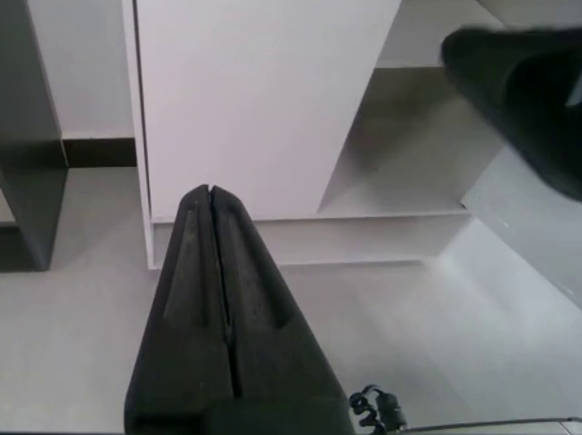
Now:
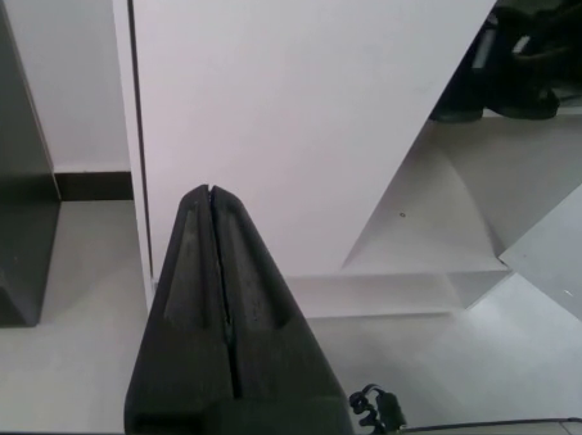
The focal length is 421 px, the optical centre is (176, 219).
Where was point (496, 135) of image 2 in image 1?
[456, 94]
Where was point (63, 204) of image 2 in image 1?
[70, 170]
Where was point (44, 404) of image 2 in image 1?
[55, 336]
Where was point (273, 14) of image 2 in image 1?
out of view
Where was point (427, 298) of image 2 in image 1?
[400, 246]
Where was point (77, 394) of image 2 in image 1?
[84, 327]
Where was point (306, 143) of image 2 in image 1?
[279, 83]
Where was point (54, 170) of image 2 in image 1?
[62, 136]
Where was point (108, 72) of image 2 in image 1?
[112, 43]
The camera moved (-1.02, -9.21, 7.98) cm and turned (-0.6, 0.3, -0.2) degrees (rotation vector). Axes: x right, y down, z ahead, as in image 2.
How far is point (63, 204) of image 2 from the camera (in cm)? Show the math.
Same point in image 1: (70, 170)
Lens distortion: small
With the camera's turn undone = (70, 170) rotated by (0.6, -0.3, 0.2) degrees = (68, 165)
Parallax in y = 165 - 204 = -39 px
Pixels from centre = 165 - 219 = -54 px
Depth = (focal length × move down - pixels from centre × move ahead) / parallax = (421 × (-9.21) - (-54) × 7.98) / (-39) = (-3877.41 - (-430.92)) / (-39) = -3446.49 / (-39) = 88.4 cm
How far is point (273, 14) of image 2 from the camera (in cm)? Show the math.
Same point in image 1: out of view, so can't triangulate
Depth ≈ 32.3 cm
